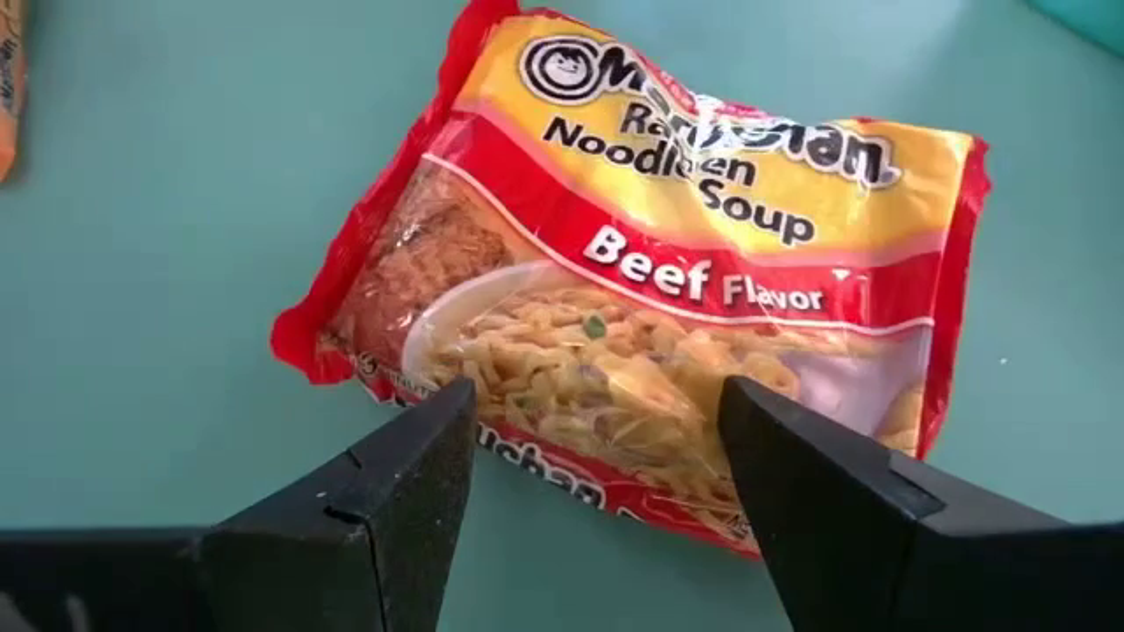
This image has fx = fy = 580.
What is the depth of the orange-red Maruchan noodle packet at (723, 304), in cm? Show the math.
True size ≈ 13.0 cm
Edges: (363, 198), (951, 372)
Size in the image = sqrt((951 - 363)^2 + (372 - 198)^2) = 613 px
Depth = focal length * true size / size in the image = 580 * 13.0 / 613 = 12.3 cm
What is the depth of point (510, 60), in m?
0.139
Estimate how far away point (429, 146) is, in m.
0.135
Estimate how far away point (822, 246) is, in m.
0.121
